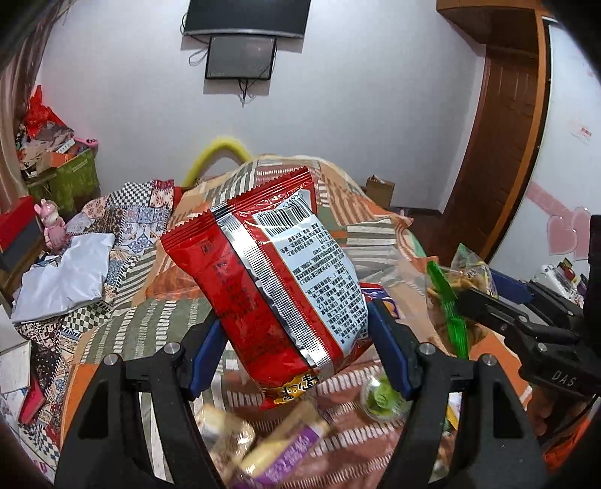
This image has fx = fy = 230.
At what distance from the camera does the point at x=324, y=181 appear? 66.8 cm
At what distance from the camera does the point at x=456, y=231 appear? 192.0 cm
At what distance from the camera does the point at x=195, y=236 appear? 10.4 cm
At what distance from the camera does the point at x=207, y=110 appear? 118.4 cm
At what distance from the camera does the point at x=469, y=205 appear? 174.4 cm
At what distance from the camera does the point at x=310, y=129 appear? 143.6 cm
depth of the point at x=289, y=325 9.7 cm
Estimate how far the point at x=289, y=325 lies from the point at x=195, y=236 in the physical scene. 6.1 cm
